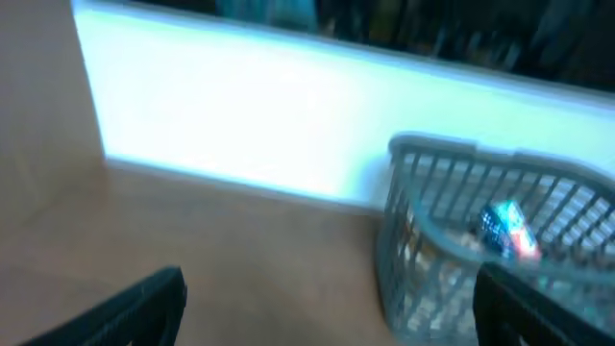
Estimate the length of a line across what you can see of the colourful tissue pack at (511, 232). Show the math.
Physical span ≈ 8.7 cm
Edges: (485, 245), (526, 225)
Span in the image = sqrt((526 - 485)^2 + (245 - 225)^2) = 46 px
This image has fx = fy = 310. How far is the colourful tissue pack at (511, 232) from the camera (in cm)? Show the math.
Depth = focal length * physical span / span in the image = 310 * 8.7 / 46 = 58.6 cm
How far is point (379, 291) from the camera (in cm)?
61.7
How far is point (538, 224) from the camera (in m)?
0.661
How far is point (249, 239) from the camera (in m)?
0.676
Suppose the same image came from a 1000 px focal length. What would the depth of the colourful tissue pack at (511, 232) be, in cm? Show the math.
Depth = focal length * physical span / span in the image = 1000 * 8.7 / 46 = 189.1 cm
